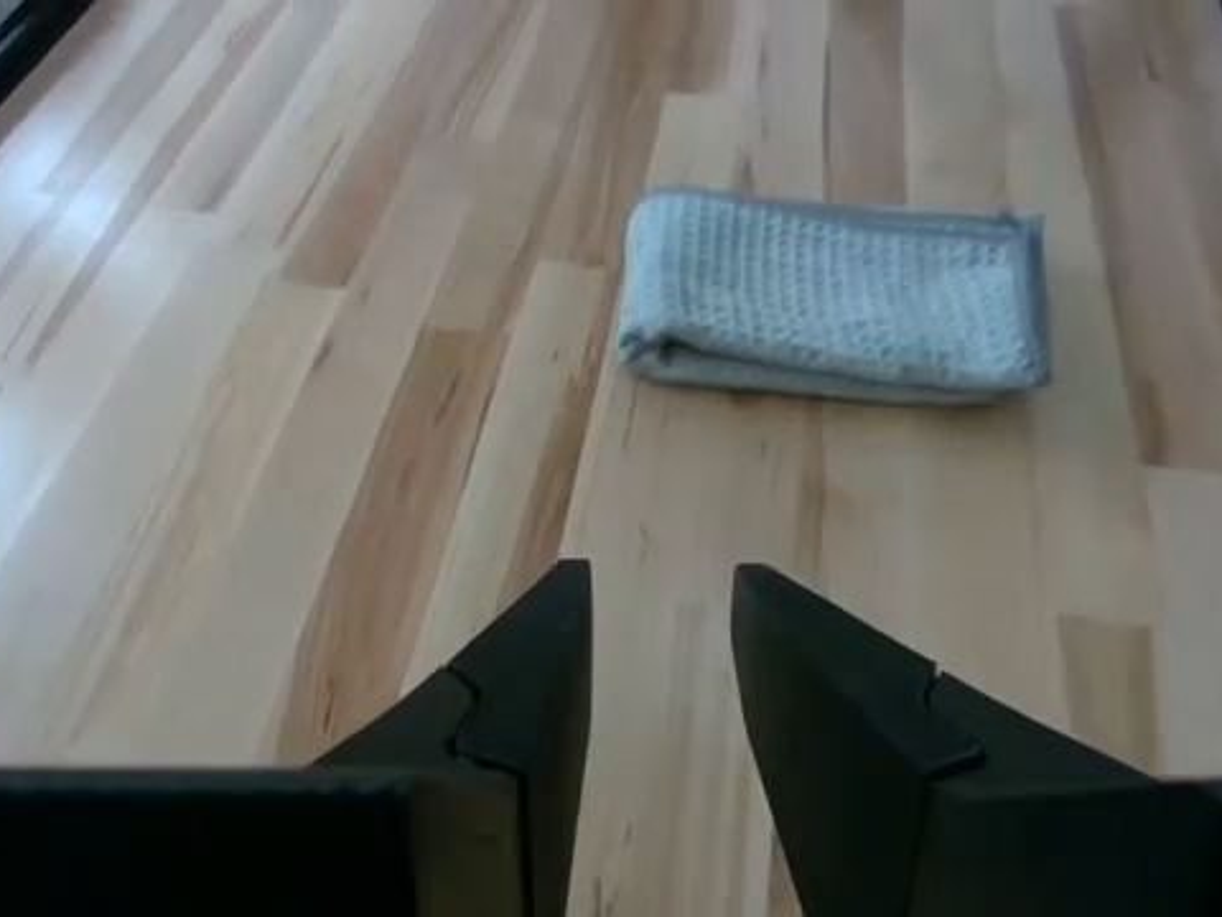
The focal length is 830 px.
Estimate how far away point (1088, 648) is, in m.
0.319
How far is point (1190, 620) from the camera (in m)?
0.323
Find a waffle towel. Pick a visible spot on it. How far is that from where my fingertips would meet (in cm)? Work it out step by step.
Where the fingertips would meet: at (660, 611), depth ≈ 11.0 cm
Waffle towel: at (795, 296), depth ≈ 39.9 cm
Ahead = object depth − fingertip depth = 39.9 − 11.0 = 28.9 cm
Right of the fingertips ≈ 9.2 cm
Down from the fingertips ≈ -10.1 cm
Distance = √(ahead² + right² + down²) = √(28.9² + 9.2² + (-10.1)²) = 32.0 cm
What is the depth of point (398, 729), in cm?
6.5
